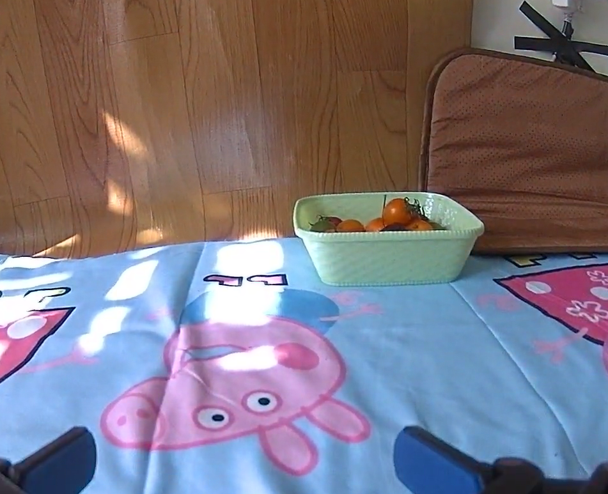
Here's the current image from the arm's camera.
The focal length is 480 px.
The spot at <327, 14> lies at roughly 20.1 inches from the camera.
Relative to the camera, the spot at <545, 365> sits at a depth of 11.6 inches.
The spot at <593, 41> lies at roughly 22.2 inches from the camera.
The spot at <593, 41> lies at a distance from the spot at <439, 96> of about 11.4 inches.
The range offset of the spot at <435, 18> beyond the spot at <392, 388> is 9.4 inches.
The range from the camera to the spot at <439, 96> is 22.2 inches.
